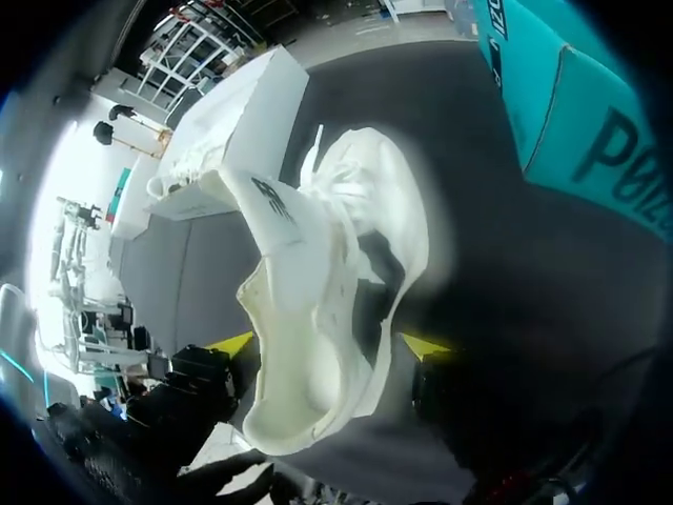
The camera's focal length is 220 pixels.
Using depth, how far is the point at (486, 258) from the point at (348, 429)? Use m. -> 0.221 metres
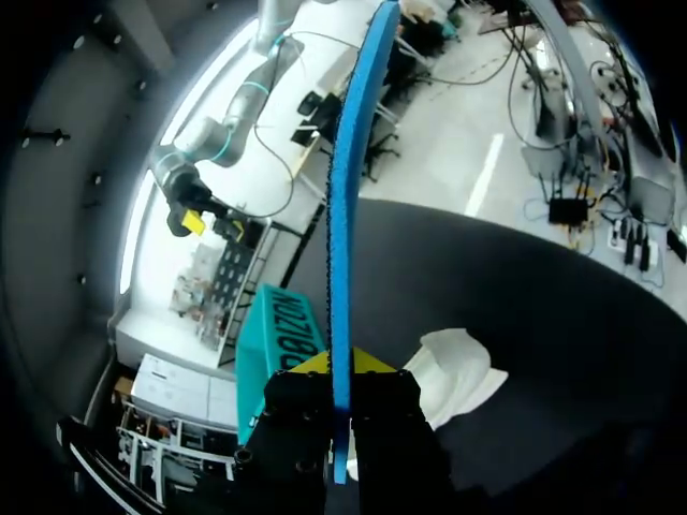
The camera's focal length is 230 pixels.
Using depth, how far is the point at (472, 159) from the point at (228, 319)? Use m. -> 3.328 metres
